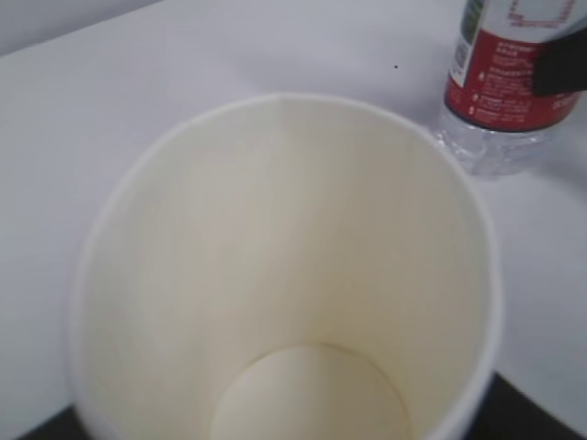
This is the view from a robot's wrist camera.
range delta the surface at x=400, y=32 minus the surface at x=111, y=126 ... 7 centimeters
range delta the surface at x=280, y=14 minus the surface at x=14, y=209 ... 15 centimeters
range delta the surface at x=132, y=114 minus the surface at x=485, y=434 ... 25 centimeters
